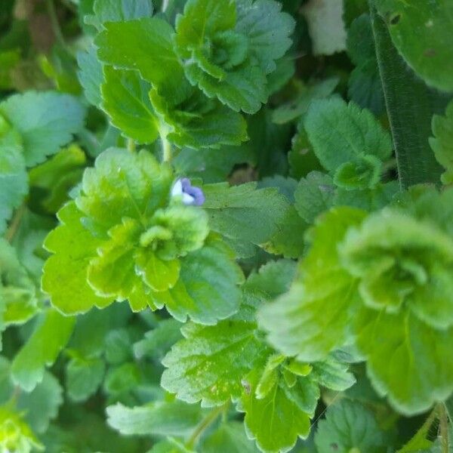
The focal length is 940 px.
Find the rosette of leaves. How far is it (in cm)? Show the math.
Position in the image: (137, 245)
Opposite edges: (60, 211), (238, 292)
Apparent size = √((238 − 60)² + (292 − 211)²) = 196 px
Real size ≈ 3.5 cm
Distance = focal length × real size ÷ apparent size = 940 × 3.5 ÷ 196 = 16.8 cm
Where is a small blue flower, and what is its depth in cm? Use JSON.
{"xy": [188, 192], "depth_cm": 17.5}
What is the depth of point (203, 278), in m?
0.169
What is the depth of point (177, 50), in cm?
17.6
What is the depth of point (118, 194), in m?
0.169
